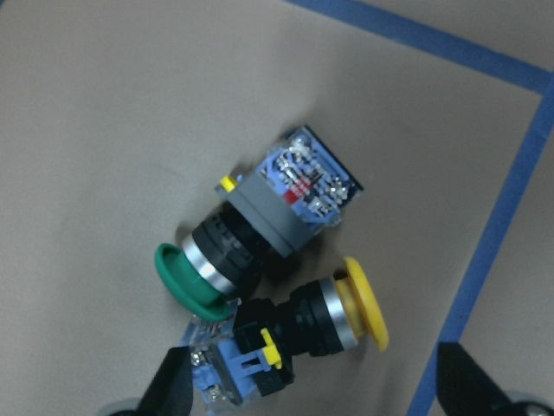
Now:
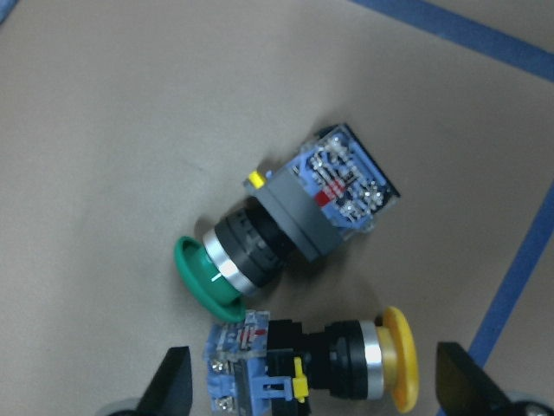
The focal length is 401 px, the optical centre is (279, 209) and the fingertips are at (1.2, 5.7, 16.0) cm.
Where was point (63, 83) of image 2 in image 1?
[38, 95]
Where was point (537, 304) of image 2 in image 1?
[501, 290]
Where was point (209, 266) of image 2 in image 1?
[189, 270]
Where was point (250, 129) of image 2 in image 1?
[221, 133]
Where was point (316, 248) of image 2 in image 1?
[289, 244]
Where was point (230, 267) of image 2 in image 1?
[209, 269]
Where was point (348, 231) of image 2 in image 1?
[318, 226]
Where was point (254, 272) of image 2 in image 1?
[233, 272]
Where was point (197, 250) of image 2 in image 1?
[177, 255]
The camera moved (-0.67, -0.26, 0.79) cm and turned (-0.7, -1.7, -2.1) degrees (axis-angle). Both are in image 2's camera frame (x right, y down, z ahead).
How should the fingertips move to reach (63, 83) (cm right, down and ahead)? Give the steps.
In image 1: (38, 95)
Lens distortion: small
Corrected for the turn = (38, 95) rotated by (0.7, 1.7, 2.1) degrees = (57, 83)
Parallax in x = 57 - 63 = -6 px, too small to triangulate
Depth: about 16.3 cm
Right of the camera = (x - centre x) * depth / focal length = (63 - 279) * 16.3 / 401 = -8.8 cm
Down from the camera = (y - centre y) * depth / focal length = (83 - 209) * 16.3 / 401 = -5.1 cm
From the fingertips = (right, down, depth) - fingertips = (-8.8, -5.1, 16.3) - (1.2, 5.7, 16.0) = (-10.0, -10.8, 0.3) cm
Would the fingertips close on that exact spot? no
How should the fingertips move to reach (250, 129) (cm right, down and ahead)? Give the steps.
In image 1: (221, 133)
Lens distortion: small
Corrected for the turn = (221, 133) rotated by (0.7, 1.7, 2.1) degrees = (236, 126)
Parallax in x = 236 - 250 = -14 px
Pixels from centre = 236 - 279 = -43 px
Depth = (focal length * move right - pixels from centre * move ahead) / parallax = (401 * (-0.67) - (-43) * 0.79) / (-14) = (-268.67 - (-33.97)) / (-14) = -234.7 / (-14) = 16.8 cm
Right of the camera = (x - centre x) * depth / focal length = (250 - 279) * 16.8 / 401 = -1.2 cm
Down from the camera = (y - centre y) * depth / focal length = (129 - 209) * 16.8 / 401 = -3.4 cm
From the fingertips = (right, down, depth) - fingertips = (-1.2, -3.4, 16.8) - (1.2, 5.7, 16.0) = (-2.4, -9.1, 0.8) cm
Would the fingertips close on that exact spot? no
